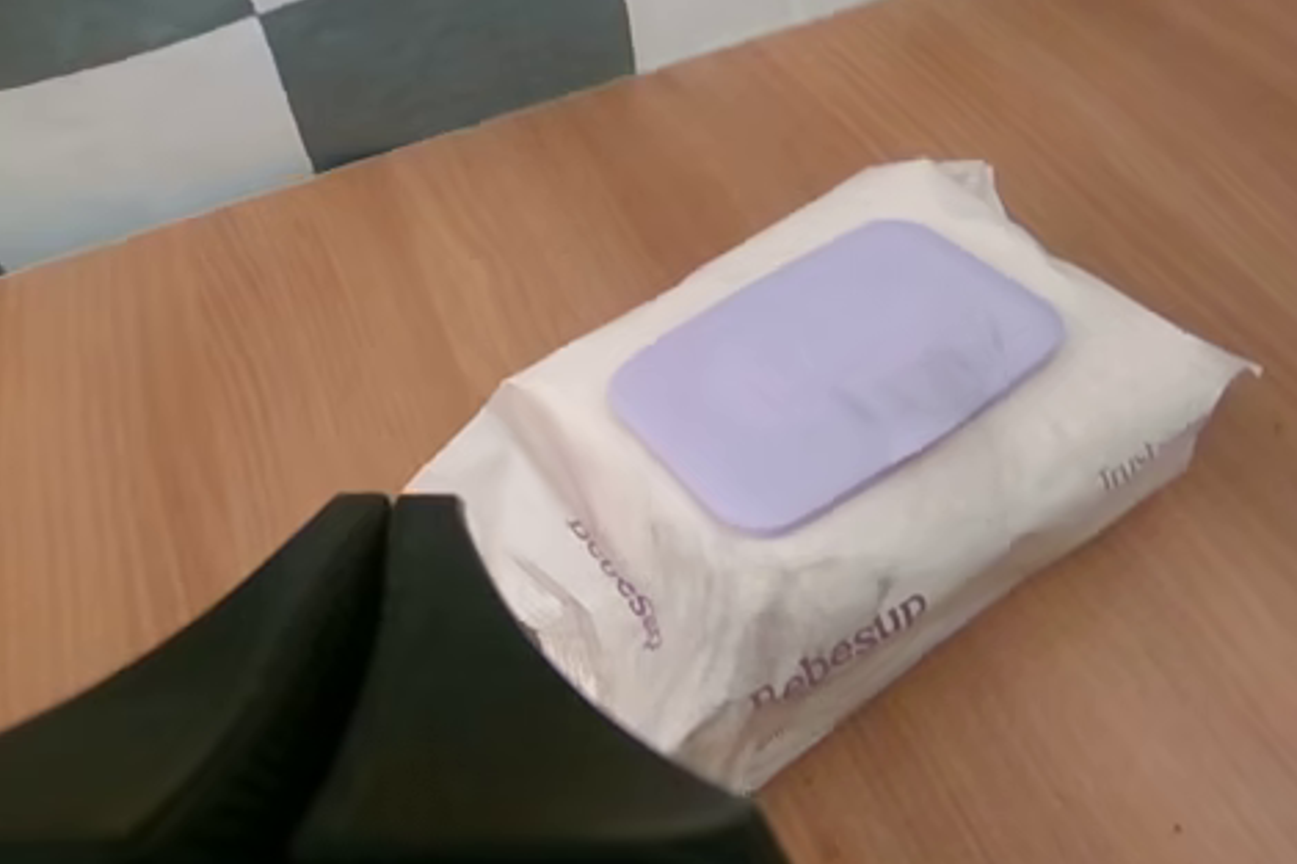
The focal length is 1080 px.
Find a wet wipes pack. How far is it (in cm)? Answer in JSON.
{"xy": [765, 484], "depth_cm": 25.5}
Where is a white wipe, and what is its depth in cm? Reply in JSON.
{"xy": [729, 644], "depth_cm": 24.0}
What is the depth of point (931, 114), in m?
0.459
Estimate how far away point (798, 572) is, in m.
0.244
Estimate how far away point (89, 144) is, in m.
0.452
